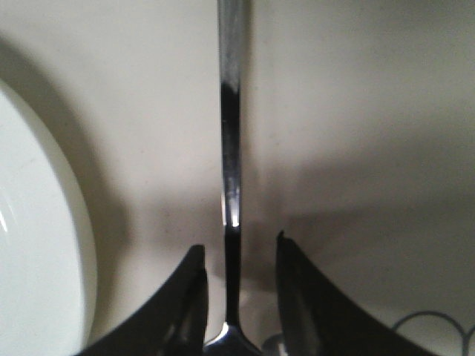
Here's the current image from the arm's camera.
<question>pointing at the spoon at (231, 341): required horizontal and vertical move
Reply in plain English.</question>
<answer>The lateral and vertical move bringing the gripper in line with the spoon at (231, 341) is 4 mm left and 33 mm down.</answer>
<question>distance from fingertips to the white plate at (47, 242)? Reply in plain English.</question>
<answer>The distance separating the white plate at (47, 242) from the fingertips is 84 mm.</answer>
